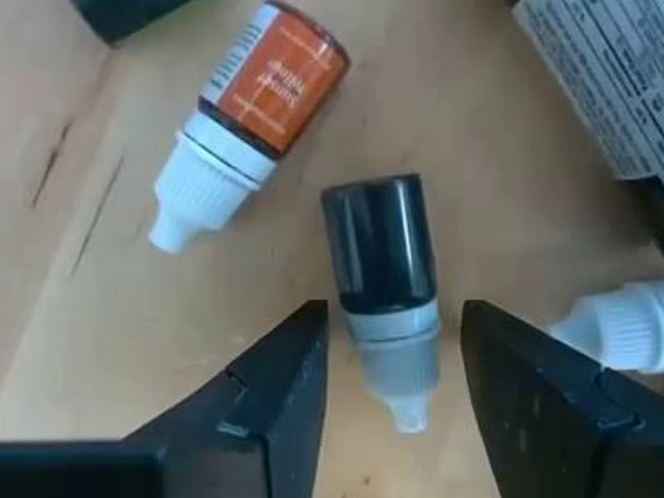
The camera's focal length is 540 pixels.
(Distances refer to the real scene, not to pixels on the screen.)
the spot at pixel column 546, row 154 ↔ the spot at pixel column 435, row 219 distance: 0.027 meters.
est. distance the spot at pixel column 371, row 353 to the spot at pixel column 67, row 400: 0.064 meters.
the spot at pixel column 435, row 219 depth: 0.110 meters.
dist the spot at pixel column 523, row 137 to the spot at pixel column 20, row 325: 0.109 meters.
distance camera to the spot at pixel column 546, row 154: 0.109 meters.
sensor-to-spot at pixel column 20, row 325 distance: 0.112 meters.
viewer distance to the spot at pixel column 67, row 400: 0.114 meters.
